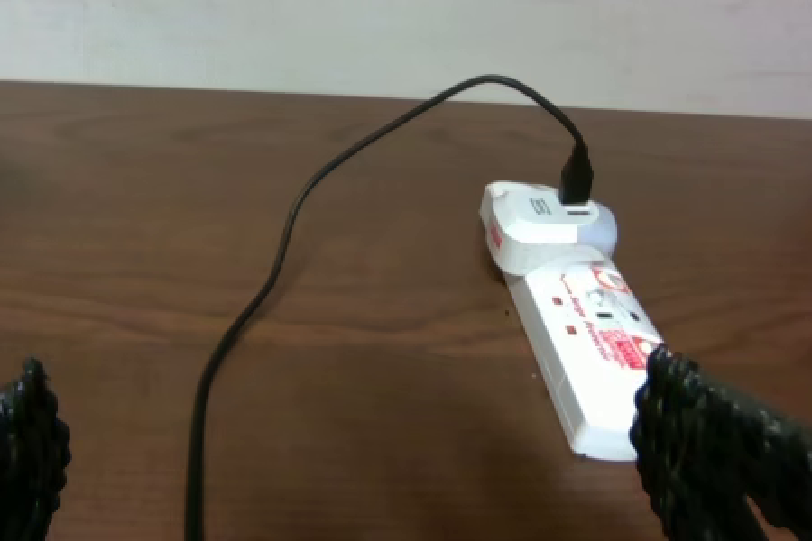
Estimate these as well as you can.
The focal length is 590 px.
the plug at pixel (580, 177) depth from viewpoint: 13.1 inches
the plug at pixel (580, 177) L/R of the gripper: right
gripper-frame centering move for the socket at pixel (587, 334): right: 4.9 inches, down: 4.2 inches
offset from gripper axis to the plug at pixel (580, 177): right: 5.4 inches, down: 1.9 inches
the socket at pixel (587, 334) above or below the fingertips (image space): above
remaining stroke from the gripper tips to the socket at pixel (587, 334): 6.7 inches
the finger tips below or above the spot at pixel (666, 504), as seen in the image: above
